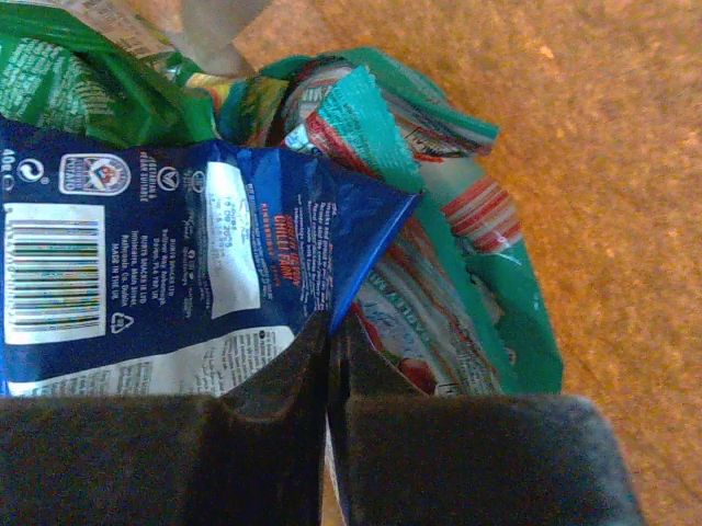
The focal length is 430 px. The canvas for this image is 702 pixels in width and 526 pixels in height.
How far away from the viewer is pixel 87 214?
0.413 feet

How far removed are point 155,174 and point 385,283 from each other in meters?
0.084

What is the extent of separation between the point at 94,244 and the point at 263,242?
0.054 meters

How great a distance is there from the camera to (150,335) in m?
0.143

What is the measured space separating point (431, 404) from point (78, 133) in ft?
0.466

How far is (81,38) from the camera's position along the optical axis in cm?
13.5

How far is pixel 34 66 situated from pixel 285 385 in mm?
125

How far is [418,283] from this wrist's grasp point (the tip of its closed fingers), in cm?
3.1

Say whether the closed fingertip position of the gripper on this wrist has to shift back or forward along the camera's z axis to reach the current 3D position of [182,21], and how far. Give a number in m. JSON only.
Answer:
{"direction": "forward", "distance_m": 0.049}

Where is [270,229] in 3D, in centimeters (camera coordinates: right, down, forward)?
(-3.0, -1.3, 15.4)

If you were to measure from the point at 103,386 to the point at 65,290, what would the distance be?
0.106ft

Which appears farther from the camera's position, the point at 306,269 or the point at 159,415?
the point at 306,269

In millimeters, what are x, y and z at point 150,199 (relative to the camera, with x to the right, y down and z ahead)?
(-65, -21, 139)

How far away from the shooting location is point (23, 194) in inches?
4.61

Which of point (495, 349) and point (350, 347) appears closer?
point (350, 347)

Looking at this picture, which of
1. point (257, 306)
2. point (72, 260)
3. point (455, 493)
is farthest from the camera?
point (257, 306)

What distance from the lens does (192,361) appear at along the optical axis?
0.509 ft

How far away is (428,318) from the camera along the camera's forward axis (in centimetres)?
14.8

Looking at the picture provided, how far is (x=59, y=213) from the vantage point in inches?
4.79

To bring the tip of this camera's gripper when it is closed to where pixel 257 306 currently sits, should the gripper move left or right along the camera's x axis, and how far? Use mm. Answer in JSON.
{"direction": "left", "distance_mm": 30}

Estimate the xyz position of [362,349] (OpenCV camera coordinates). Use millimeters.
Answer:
(2, 21, 106)

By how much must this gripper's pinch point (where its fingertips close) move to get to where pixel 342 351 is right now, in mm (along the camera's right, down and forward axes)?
(4, 3, -44)

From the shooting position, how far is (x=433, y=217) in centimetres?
14.3

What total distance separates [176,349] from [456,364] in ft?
0.324

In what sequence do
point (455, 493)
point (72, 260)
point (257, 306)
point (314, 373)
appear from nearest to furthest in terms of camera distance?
point (455, 493) < point (314, 373) < point (72, 260) < point (257, 306)

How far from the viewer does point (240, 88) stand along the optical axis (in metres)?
0.177
